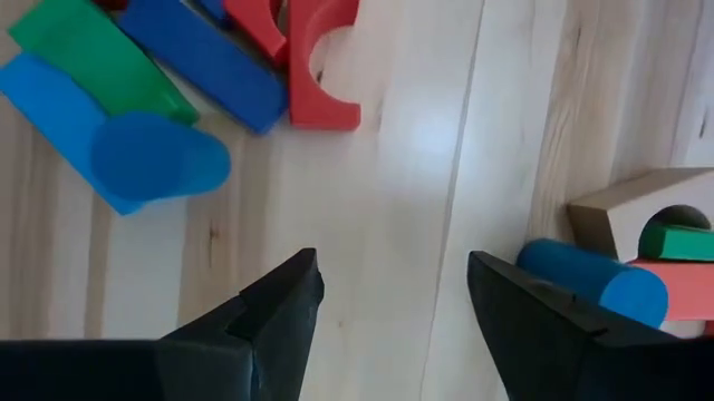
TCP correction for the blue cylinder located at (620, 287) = Right: 9cm, then down: 2cm.
